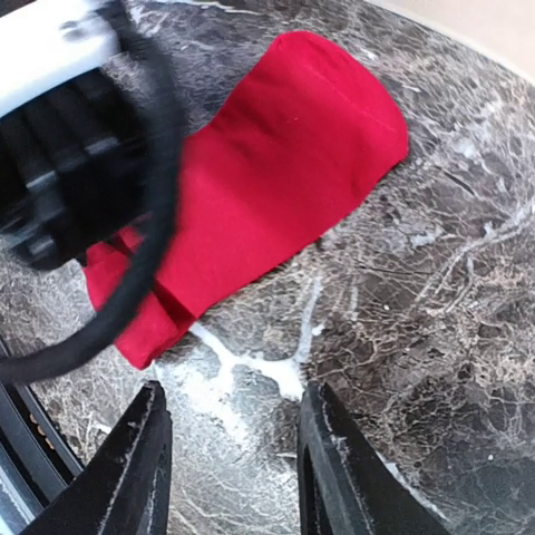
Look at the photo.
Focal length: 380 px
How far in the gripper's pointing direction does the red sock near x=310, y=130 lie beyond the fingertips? 4.9 inches
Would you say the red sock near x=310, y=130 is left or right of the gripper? Right
